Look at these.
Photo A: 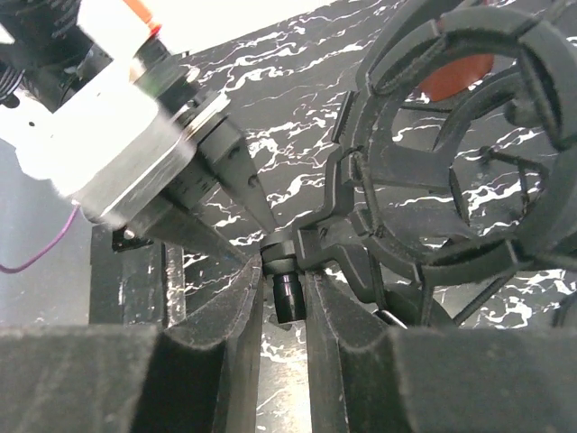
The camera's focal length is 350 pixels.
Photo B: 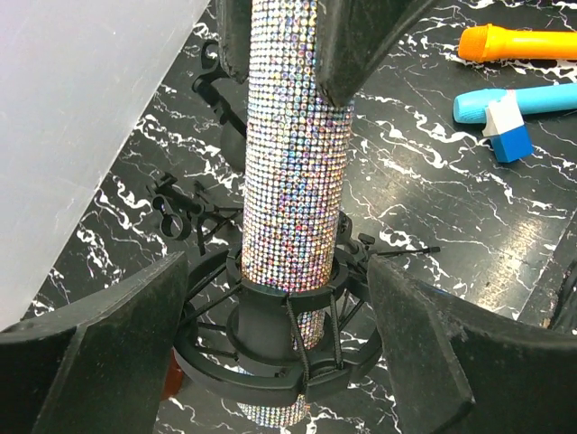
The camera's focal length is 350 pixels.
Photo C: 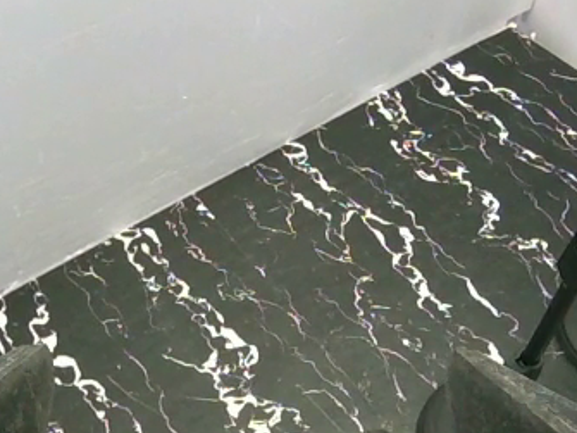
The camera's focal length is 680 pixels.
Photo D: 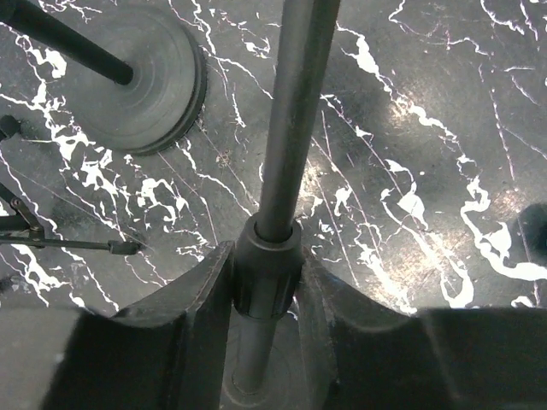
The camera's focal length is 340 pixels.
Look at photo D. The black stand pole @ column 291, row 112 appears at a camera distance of 8.0 centimeters.
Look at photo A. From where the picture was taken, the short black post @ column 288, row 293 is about 13.1 centimeters away.
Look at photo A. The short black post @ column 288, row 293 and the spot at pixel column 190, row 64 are 61.3 centimeters apart.
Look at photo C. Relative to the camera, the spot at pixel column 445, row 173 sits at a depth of 78.7 centimeters.
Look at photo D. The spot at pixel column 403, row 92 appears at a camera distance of 23.3 centimeters.
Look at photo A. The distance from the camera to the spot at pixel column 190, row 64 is 63.1 centimeters.
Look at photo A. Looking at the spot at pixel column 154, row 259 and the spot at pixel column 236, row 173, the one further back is the spot at pixel column 154, row 259.
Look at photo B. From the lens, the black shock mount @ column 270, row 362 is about 13.8 centimeters away.
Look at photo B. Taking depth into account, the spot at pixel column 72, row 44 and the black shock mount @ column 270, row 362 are 59.4 centimeters apart.
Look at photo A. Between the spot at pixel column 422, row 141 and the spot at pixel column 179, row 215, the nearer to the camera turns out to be the spot at pixel column 179, row 215.
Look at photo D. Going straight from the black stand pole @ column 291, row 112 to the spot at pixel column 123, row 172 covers 23.0 centimeters.
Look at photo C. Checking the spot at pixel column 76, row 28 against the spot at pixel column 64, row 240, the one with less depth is the spot at pixel column 76, row 28.
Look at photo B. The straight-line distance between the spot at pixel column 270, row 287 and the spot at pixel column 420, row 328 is 6.0 centimeters.
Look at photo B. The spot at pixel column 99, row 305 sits 8.9 centimeters from the camera.
